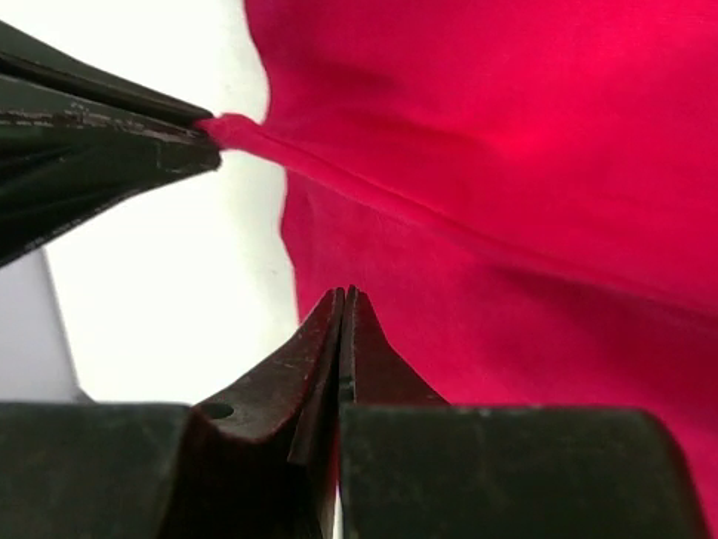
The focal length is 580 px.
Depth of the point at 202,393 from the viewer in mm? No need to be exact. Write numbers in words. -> Three hundred forty-six millimetres
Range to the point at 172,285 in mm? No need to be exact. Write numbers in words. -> Three hundred thirty-one millimetres
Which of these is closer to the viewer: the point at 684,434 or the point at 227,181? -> The point at 684,434
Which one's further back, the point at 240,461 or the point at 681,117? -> The point at 681,117
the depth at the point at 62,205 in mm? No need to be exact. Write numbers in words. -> One hundred sixty-one millimetres
